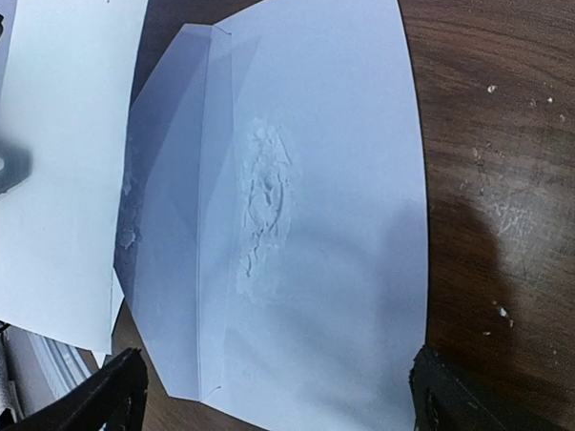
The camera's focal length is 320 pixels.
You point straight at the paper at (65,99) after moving 0.107 meters left and 0.080 meters up.
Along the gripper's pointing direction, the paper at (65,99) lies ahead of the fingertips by 0.080 meters.
